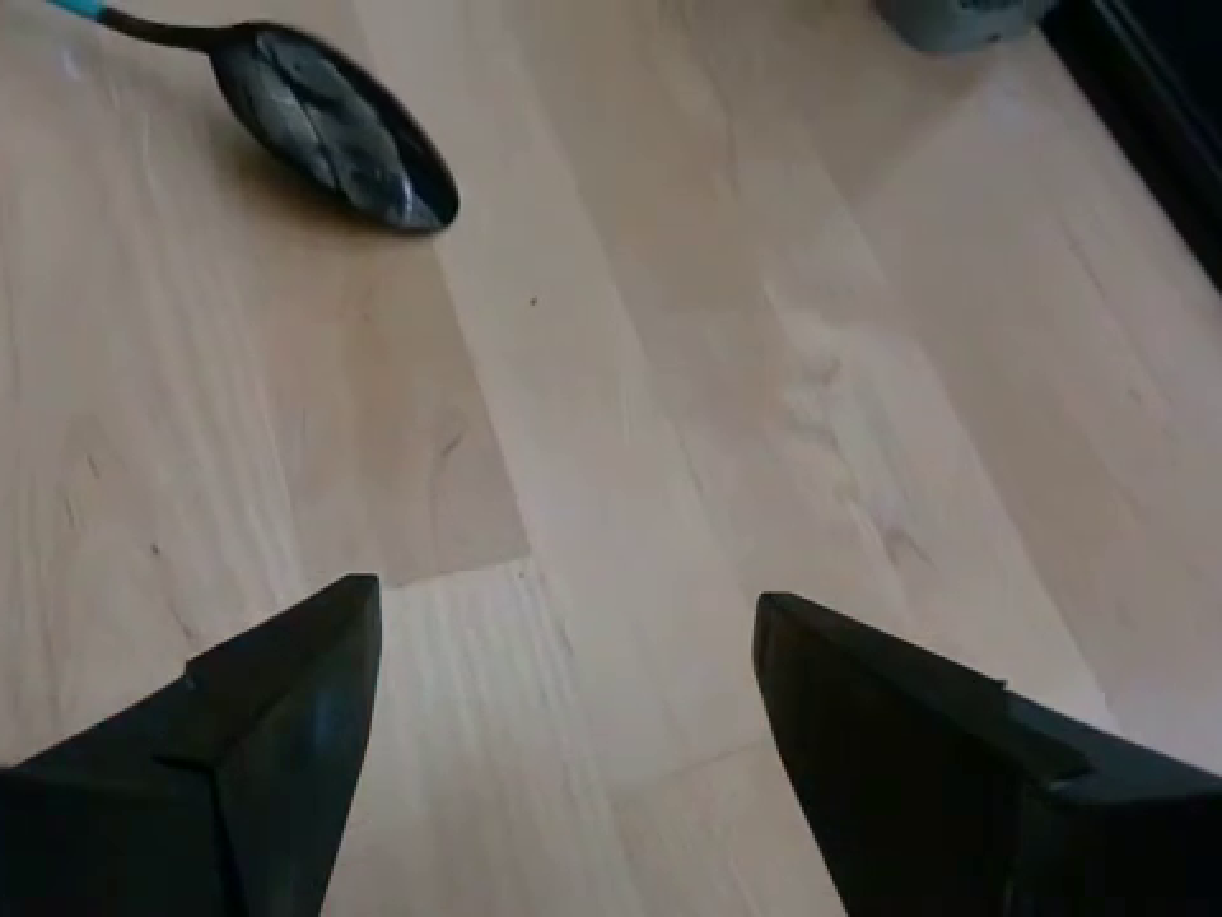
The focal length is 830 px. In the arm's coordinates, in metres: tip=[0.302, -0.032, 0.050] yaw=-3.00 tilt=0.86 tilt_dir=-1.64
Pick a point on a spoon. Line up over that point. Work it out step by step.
Spoon: at (316, 110)
Going straight down, the gripper lands at: (480, 693)
Error right in the picture ≈ -0.045 m
Error up in the picture ≈ 0.126 m
Picture right, in the arm's axes = (cos(yaw), sin(yaw)) = (cos(-3.00), sin(-3.00)) = (-0.990, -0.141)
Picture up, in the arm's axes = (-sin(yaw), cos(yaw)) = (0.141, -0.990)
Move = error right × picture right + error up × picture up = -0.045 × (-0.990, -0.141) + 0.126 × (0.141, -0.990) = (0.062, -0.118) m
Goal = tip + move = (0.302, -0.032) + (0.062, -0.118) = (0.364, -0.150) m
Distance to move = √(0.062² + (-0.118)²) = 0.133 m
Lined up to begin with (within 0.02 m)? 0.133 ≥ 0.02, so no
